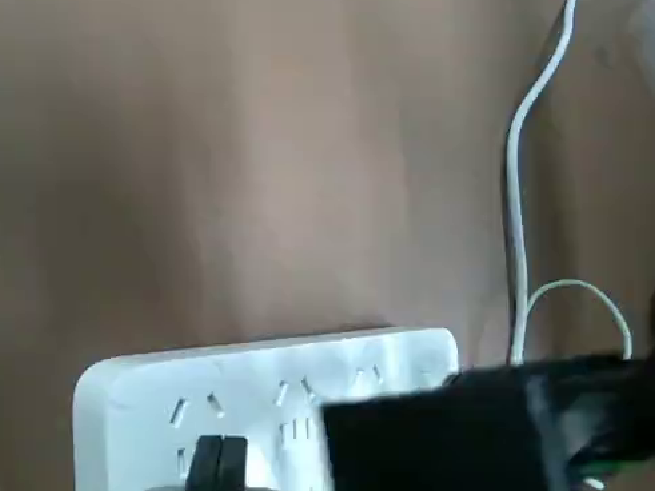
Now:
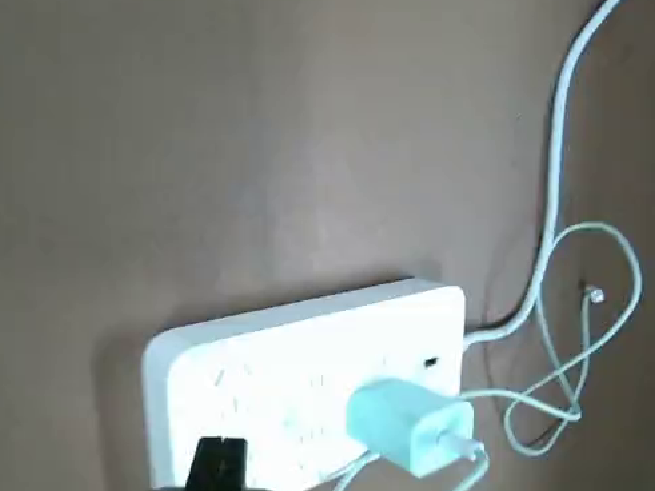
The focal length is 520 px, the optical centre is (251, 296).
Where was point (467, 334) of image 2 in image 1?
hidden
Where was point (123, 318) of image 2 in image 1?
[49, 337]
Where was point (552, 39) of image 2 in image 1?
[496, 109]
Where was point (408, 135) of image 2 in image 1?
[375, 174]
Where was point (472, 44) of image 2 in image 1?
[426, 99]
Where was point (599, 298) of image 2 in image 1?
hidden
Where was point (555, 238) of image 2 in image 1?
[530, 296]
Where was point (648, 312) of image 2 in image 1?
hidden
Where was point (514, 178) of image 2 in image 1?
[481, 234]
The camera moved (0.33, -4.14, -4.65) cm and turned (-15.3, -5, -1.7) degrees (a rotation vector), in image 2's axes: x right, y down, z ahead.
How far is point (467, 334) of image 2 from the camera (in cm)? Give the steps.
Same point in image 1: hidden, so can't triangulate
Estimated depth ≈ 33.3 cm
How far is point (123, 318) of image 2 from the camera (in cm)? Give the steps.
Same point in image 1: (49, 337)
Lens distortion: small
Corrected for the turn = (49, 337) rotated by (15.3, 5, 1.7) degrees = (98, 192)
Shift in y = 192 - 318 = -126 px
Pixels from centre = 192 - 296 = -104 px
Depth = (focal length · move down - pixels from centre · move ahead) / shift = (520 · (-4.14) - (-104) · (-4.65)) / (-126) = (-2152.8 - 483.6) / (-126) = -2636.4 / (-126) = 20.9 cm
